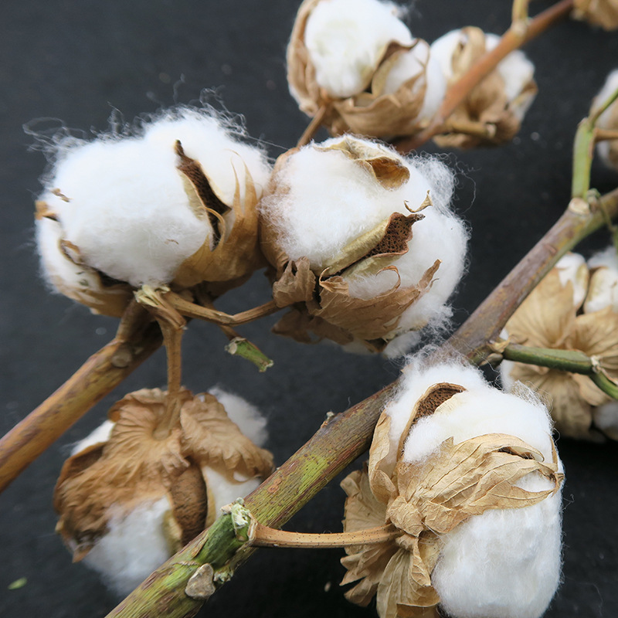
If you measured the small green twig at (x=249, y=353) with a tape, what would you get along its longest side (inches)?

0.4 inches

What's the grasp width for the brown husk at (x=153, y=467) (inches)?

1.8 inches

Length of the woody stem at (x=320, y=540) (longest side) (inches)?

1.2 inches

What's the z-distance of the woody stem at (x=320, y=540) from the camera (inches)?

8.0 inches

